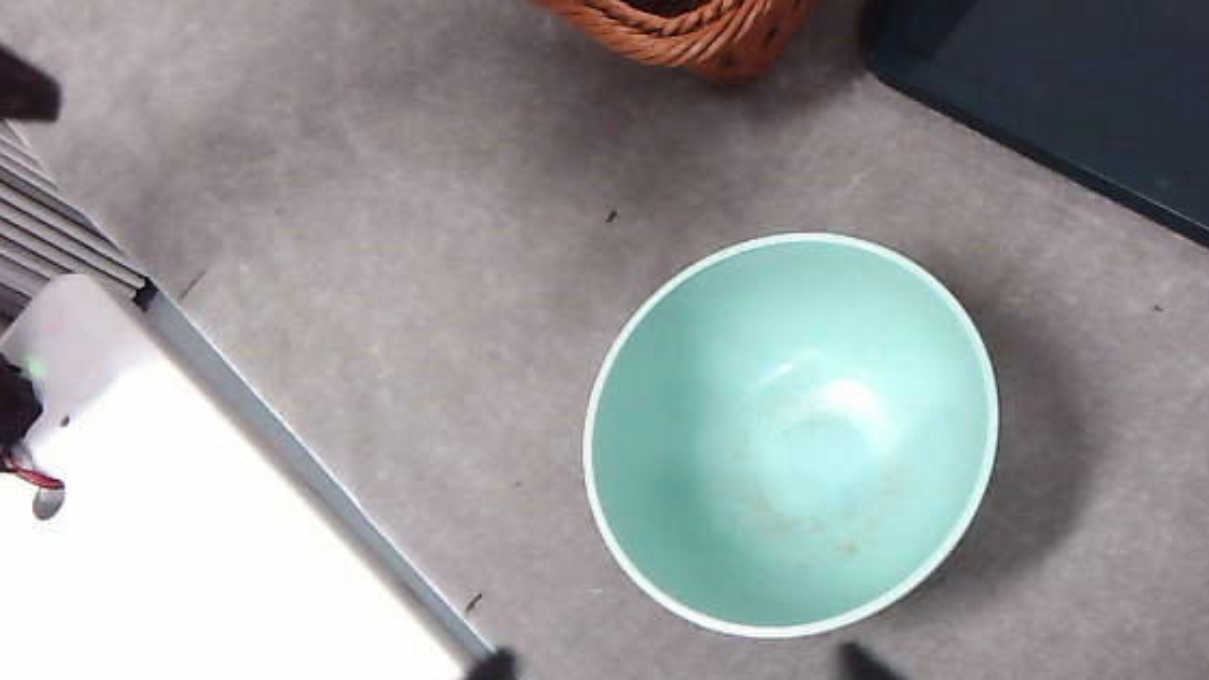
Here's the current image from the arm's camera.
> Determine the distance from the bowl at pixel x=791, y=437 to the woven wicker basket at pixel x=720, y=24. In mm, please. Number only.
137
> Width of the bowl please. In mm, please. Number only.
119
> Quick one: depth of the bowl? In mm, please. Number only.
331
